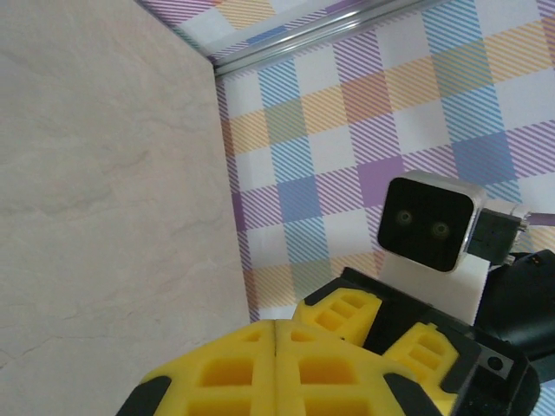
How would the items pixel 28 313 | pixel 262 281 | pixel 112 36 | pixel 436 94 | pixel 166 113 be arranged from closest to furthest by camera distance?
pixel 28 313 → pixel 112 36 → pixel 166 113 → pixel 436 94 → pixel 262 281

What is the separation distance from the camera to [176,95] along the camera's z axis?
58.6 centimetres

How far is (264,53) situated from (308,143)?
222 mm

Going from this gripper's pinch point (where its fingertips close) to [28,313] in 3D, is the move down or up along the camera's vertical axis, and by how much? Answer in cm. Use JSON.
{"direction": "down", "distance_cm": 5.7}

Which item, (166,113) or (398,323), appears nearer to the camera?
(398,323)

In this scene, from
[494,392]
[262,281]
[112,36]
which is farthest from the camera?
[262,281]

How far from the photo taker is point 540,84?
58.8 centimetres

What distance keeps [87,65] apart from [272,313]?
568 mm

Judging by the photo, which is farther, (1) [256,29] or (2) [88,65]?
(1) [256,29]

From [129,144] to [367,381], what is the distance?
46.4 centimetres

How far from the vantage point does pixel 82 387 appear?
33.0 cm

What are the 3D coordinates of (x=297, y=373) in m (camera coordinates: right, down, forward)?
(0.005, 0.031, 0.064)

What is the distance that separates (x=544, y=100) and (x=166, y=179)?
0.652 m

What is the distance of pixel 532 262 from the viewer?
0.215 meters

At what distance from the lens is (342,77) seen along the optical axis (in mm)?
710

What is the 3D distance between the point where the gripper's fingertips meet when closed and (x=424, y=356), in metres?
0.072

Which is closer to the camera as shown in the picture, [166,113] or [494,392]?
[494,392]

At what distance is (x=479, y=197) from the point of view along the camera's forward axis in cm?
15.5

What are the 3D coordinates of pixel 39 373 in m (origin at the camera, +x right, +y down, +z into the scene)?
(-0.205, 0.145, 0.297)

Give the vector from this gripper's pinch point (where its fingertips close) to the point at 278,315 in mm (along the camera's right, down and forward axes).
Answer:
(13, 196, 644)

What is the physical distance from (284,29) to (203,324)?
602 mm

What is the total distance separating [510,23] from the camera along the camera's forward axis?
0.606 metres

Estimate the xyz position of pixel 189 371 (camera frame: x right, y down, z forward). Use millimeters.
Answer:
(-16, 31, 64)

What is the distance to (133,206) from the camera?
1.452 feet

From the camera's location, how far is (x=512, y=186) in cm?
59.5

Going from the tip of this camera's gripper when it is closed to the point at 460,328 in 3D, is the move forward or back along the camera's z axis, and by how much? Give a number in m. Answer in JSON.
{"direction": "forward", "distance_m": 0.065}
